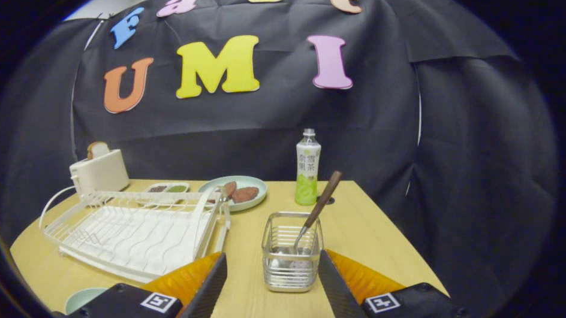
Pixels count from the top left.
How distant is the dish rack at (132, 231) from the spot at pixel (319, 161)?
roughly 68 centimetres
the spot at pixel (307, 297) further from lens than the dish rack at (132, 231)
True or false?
false
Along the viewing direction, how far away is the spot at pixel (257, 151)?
roughly 74 centimetres
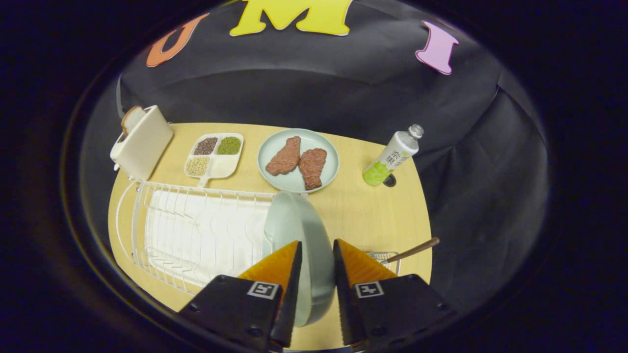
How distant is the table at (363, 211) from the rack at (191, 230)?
roughly 43 centimetres
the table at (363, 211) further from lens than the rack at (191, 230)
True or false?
true
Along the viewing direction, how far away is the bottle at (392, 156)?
roughly 31 centimetres
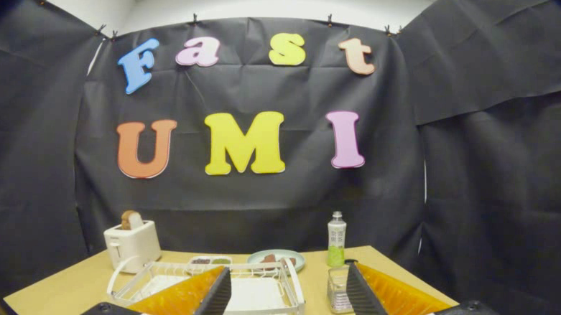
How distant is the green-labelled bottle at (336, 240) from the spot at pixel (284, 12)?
roughly 138 centimetres
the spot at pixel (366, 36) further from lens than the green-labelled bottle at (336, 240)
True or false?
true
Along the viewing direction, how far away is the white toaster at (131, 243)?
roughly 56 centimetres
